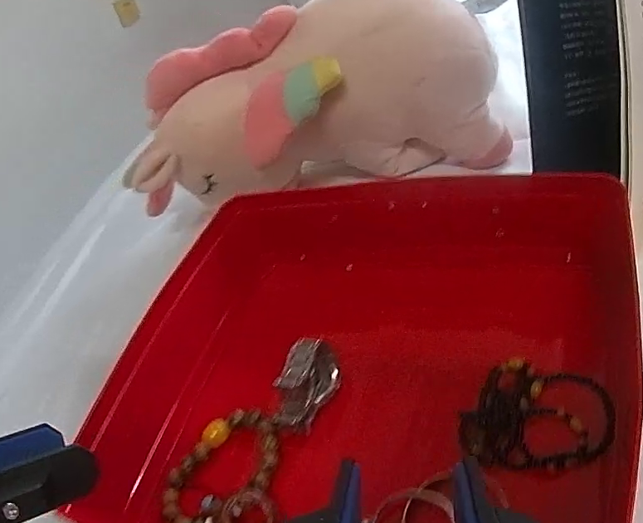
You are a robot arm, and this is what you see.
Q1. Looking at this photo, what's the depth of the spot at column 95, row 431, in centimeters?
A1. about 24.1 centimeters

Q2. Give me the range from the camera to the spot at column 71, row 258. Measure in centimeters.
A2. about 56.1 centimeters

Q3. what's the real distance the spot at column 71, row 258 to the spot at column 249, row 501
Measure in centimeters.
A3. about 43.7 centimeters

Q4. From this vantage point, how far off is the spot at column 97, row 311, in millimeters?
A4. about 444 millimeters

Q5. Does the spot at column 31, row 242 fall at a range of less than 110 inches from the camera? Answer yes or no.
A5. yes

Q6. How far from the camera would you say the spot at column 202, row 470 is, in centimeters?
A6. about 26.8 centimeters

